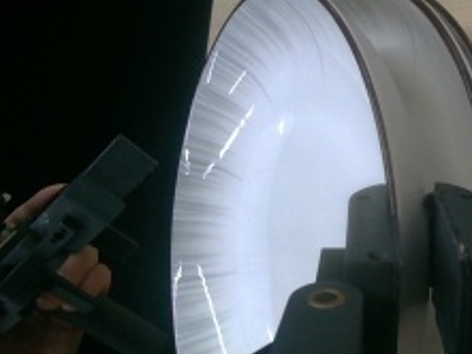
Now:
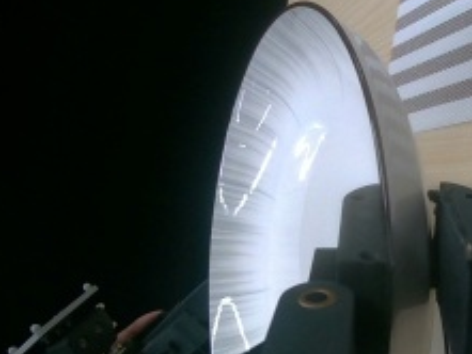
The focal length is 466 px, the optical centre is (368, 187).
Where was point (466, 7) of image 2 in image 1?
out of view
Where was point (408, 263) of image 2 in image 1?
on the gripper
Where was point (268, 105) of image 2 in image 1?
moved
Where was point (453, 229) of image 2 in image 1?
on the gripper
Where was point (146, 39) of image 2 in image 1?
out of view
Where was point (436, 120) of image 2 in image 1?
out of view
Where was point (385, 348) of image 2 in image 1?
on the gripper
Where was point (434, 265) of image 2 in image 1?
on the gripper
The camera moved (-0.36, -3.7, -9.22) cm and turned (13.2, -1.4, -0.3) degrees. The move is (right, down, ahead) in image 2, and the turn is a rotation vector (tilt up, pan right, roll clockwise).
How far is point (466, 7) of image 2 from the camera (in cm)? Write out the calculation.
Same point in image 1: out of view, so can't triangulate
Depth ~ 27.8 cm
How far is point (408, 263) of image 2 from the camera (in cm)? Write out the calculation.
Same point in image 1: it moves with the camera, so can't triangulate
Depth ~ 8.9 cm
